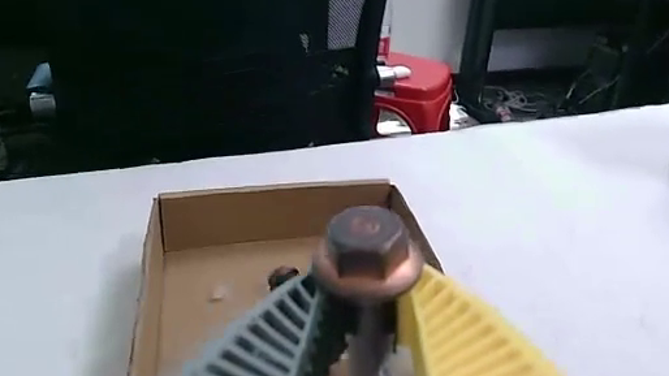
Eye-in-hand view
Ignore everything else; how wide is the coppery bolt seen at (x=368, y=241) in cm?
approx. 1.6cm

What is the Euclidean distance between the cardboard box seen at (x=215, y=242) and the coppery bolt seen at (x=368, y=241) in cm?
approx. 31.5cm

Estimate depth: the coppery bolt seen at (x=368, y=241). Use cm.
approx. 11.1cm

